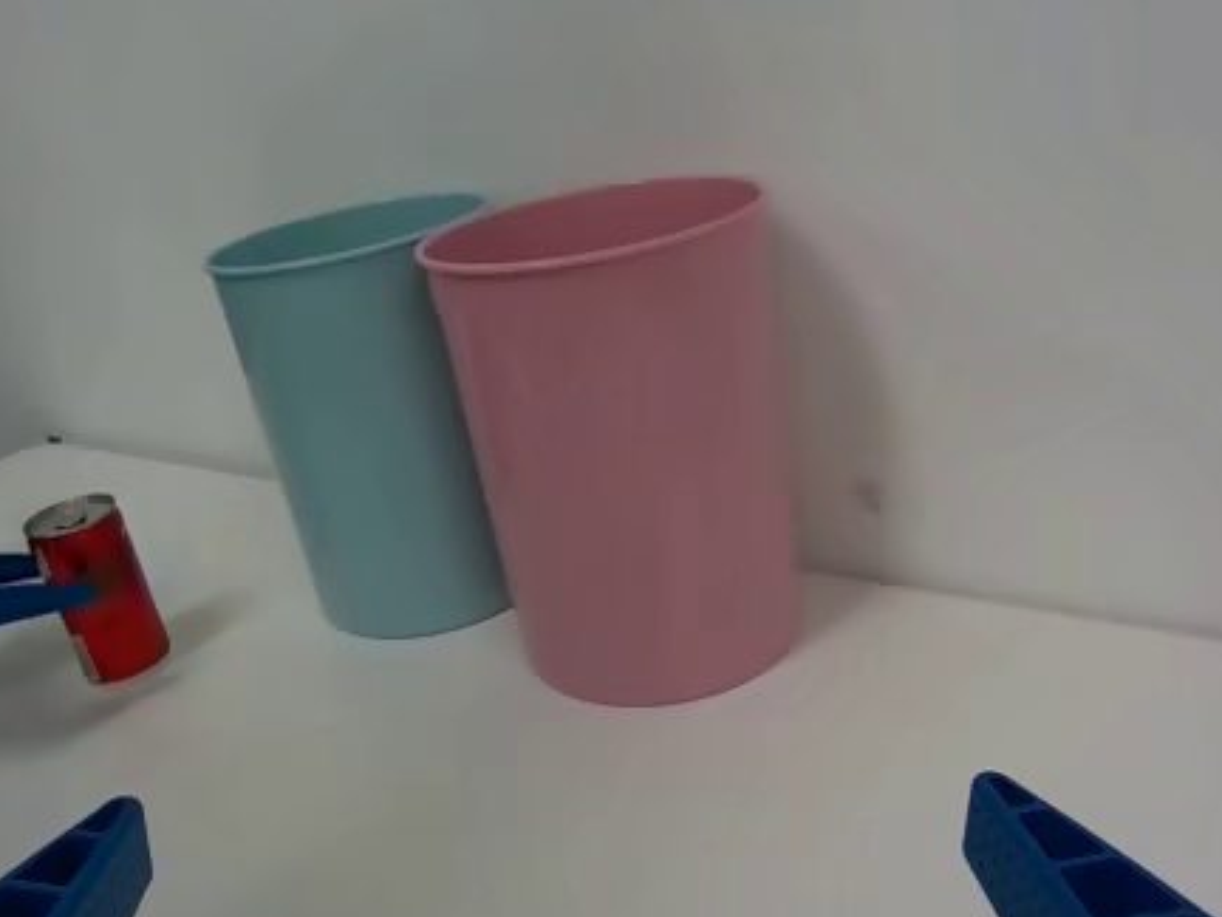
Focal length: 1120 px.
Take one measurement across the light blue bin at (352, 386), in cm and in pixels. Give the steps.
Physical size ≈ 26.4 cm
Opposite edges: (343, 209), (370, 636)
Size in the image = √((370 − 343)² + (636 − 209)²) = 428 px
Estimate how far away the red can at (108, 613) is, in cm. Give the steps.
Physical size ≈ 10.8 cm
Opposite edges: (63, 501), (133, 674)
Size in the image = √((133 − 63)² + (674 − 501)²) = 187 px
Depth = focal length × physical size / size in the image = 1120 × 10.8 / 187 = 64.7 cm
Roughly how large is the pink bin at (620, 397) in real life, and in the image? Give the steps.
Physical size ≈ 26.6 cm
Opposite edges: (582, 192), (707, 692)
Size in the image = √((707 − 582)² + (692 − 192)²) = 515 px
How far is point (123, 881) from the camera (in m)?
0.139
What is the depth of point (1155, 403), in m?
0.483
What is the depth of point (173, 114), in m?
0.789
